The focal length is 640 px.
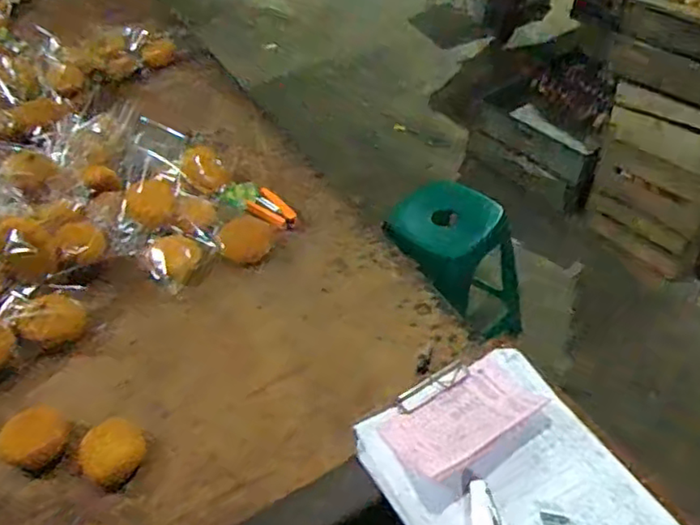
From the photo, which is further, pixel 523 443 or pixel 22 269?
pixel 22 269

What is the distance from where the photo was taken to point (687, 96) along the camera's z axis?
5.351 ft

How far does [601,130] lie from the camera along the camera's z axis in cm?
191.5

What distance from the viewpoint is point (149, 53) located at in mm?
1392

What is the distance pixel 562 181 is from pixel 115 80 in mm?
1451

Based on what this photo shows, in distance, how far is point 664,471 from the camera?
5.475 feet

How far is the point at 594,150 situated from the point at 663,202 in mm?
262

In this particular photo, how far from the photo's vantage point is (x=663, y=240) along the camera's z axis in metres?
1.844

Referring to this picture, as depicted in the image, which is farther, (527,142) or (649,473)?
(527,142)

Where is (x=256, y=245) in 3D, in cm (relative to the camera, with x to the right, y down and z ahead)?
(-14.5, -2.6, 98.6)

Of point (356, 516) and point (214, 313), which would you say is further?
point (214, 313)

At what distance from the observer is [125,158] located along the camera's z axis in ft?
3.468

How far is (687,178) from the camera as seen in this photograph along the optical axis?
1738 mm

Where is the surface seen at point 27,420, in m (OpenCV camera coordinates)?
(-0.398, 0.196, 0.786)

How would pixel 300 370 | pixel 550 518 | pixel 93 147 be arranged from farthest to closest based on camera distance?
pixel 93 147
pixel 300 370
pixel 550 518

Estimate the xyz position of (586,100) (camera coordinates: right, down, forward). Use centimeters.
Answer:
(82.4, -56.5, 221.2)

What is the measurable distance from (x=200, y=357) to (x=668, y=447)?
54.84 inches

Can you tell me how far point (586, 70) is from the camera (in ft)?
7.571

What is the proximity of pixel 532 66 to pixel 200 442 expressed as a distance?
78.65 inches

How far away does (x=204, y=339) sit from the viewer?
882 mm

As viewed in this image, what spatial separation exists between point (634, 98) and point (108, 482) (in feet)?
5.332

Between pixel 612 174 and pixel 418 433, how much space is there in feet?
4.799

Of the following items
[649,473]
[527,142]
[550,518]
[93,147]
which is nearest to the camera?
[550,518]
